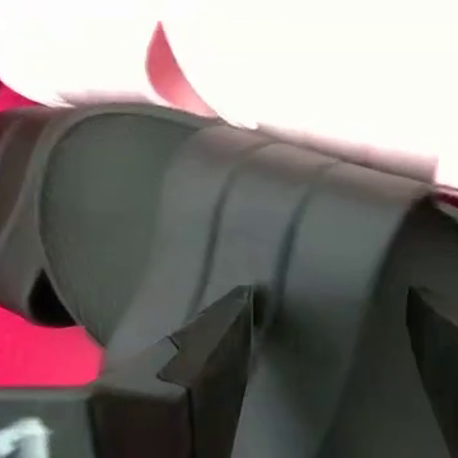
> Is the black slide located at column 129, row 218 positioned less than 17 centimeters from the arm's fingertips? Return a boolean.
True
